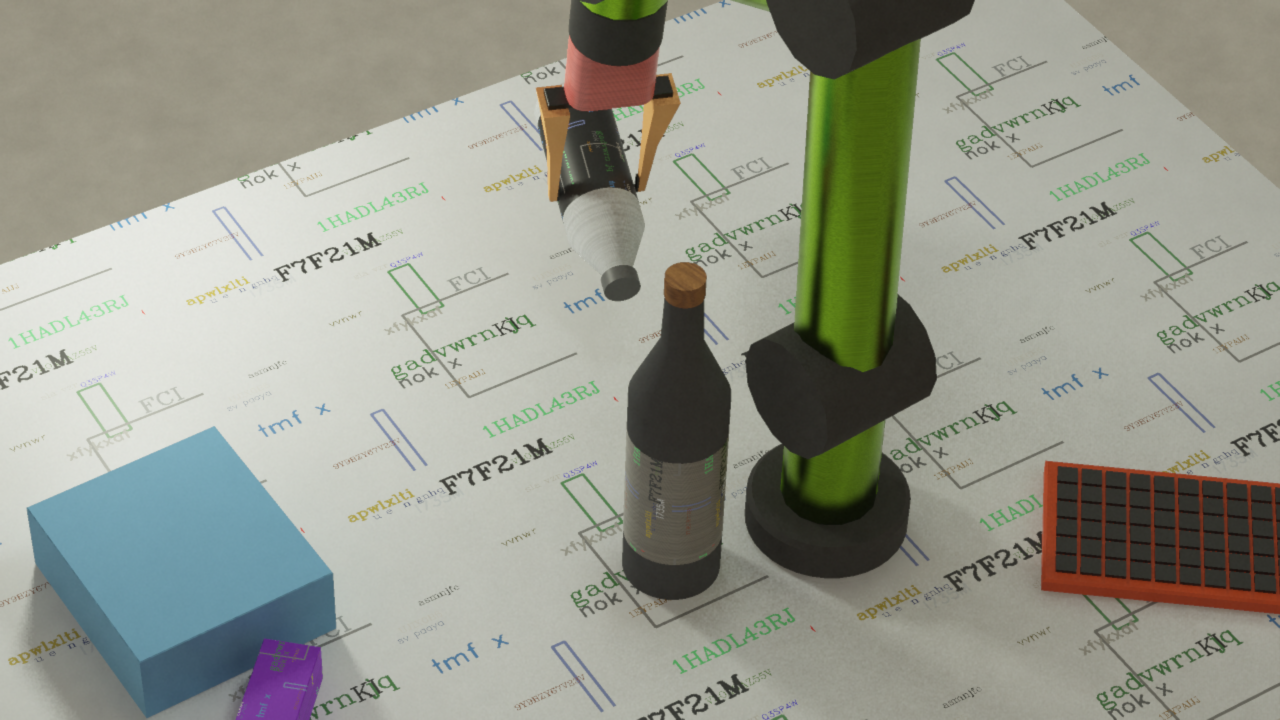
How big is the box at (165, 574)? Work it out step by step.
Actual size ≈ 17.3 cm
Edges: (75, 618), (287, 517)
Size in the image = √((287 - 75)² + (618 - 517)²) = 235 px
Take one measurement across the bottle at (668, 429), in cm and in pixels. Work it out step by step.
Actual size ≈ 7.5 cm
Edges: (626, 427), (728, 434)
Size in the image = √((728 - 626)² + (434 - 427)²) = 102 px
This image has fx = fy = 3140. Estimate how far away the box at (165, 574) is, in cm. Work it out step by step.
Distance from the camera = focal length × actual size / size in the image = 3140 × 17.3 / 235 = 231.2 cm
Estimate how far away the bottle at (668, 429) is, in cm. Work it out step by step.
Distance from the camera = focal length × actual size / size in the image = 3140 × 7.5 / 102 = 230.9 cm
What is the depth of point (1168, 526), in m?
2.441
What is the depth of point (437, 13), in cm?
405.0
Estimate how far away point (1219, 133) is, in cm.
391.9
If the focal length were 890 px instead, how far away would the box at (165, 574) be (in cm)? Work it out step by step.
Distance from the camera = focal length × actual size / size in the image = 890 × 17.3 / 235 = 65.5 cm
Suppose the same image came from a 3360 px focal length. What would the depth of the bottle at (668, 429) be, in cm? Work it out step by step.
Distance from the camera = focal length × actual size / size in the image = 3360 × 7.5 / 102 = 247.1 cm
